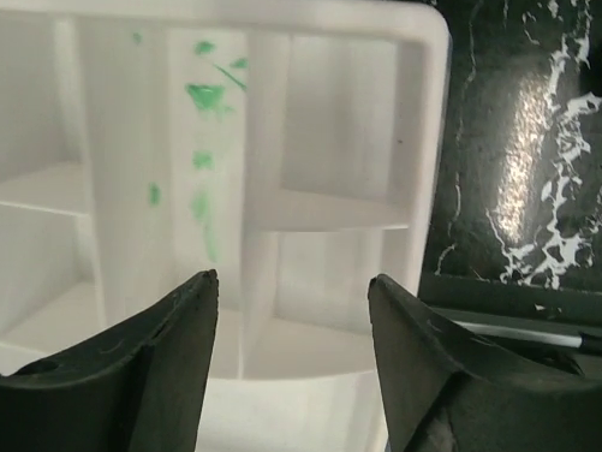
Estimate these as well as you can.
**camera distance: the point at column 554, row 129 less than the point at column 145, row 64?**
no

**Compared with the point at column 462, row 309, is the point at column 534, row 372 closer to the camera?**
yes

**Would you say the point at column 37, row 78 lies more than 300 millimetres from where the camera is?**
no

